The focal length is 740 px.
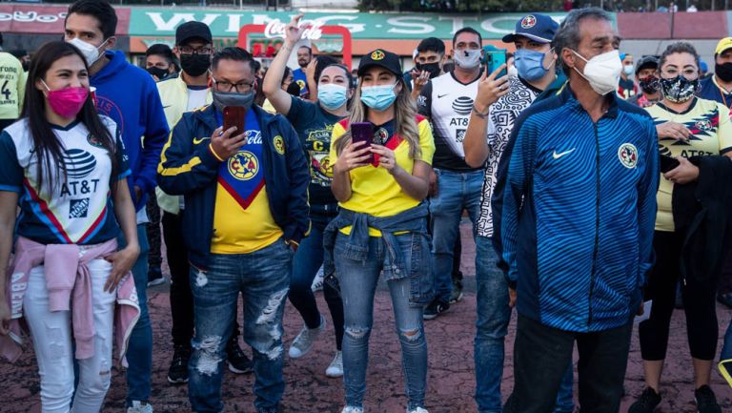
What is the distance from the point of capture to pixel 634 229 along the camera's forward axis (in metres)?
3.19

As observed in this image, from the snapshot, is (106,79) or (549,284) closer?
(549,284)

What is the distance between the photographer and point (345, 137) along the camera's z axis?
4.16 m

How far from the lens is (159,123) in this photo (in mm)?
4426

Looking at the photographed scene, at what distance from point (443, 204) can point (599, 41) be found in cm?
291

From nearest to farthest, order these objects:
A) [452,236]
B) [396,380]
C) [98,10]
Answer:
[98,10], [396,380], [452,236]

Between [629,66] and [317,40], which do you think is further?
[317,40]

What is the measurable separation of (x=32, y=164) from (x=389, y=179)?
1837 millimetres

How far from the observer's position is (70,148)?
136 inches

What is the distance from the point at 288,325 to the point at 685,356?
3.10 metres

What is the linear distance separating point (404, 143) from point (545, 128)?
1151 millimetres

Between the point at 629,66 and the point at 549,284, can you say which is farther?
the point at 629,66

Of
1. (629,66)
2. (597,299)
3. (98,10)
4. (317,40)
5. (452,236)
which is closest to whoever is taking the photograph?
(597,299)

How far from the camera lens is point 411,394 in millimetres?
4270

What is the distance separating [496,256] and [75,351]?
2.10 meters

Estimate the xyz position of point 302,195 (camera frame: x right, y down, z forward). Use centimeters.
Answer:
(-36, -6, 416)

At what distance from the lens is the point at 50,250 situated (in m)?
3.37

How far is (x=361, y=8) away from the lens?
3306 cm

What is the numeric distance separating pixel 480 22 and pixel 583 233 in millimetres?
31396

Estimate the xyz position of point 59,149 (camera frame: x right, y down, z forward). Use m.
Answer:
(-1.42, -0.26, 3.41)

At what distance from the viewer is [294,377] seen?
5074 mm

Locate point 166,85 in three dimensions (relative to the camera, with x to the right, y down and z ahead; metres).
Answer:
(-1.39, -0.85, 5.15)

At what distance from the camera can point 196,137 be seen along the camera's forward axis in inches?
159
